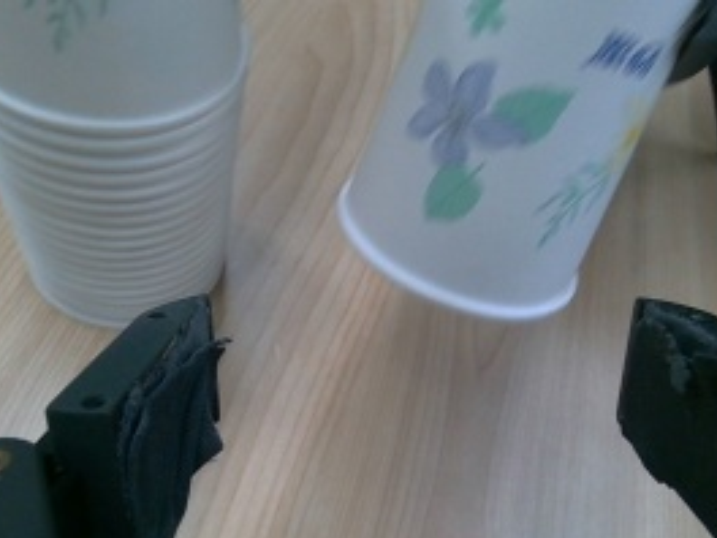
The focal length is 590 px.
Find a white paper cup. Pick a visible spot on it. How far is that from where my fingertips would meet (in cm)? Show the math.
Where the fingertips would meet: pixel (413, 337), depth ~ 11.2 cm
White paper cup: pixel (530, 74), depth ~ 10.7 cm
Forward = object depth - fingertip depth = 10.7 - 11.2 = -0.5 cm
Right of the fingertips ~ 2.1 cm
Down from the fingertips ~ -4.8 cm
Distance = sqrt(forward**2 + right**2 + down**2) = sqrt((-0.5)**2 + 2.1**2 + (-4.8)**2) = 5.3 cm
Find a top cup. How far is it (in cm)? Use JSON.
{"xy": [104, 66], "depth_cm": 12.6}
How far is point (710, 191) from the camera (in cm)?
34.5
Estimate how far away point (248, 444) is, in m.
0.203
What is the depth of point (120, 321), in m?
0.209
